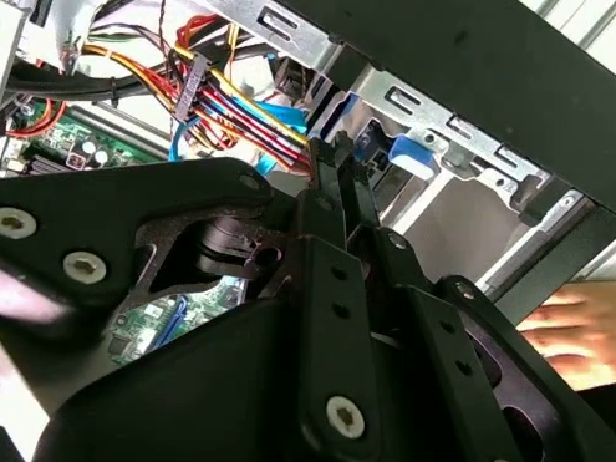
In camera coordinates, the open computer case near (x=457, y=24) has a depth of 14.1 centimetres.
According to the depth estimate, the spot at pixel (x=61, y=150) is 31.7 centimetres from the camera.
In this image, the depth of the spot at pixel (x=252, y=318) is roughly 8.5 centimetres.
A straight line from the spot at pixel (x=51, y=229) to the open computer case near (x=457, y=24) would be 12.2 centimetres long.
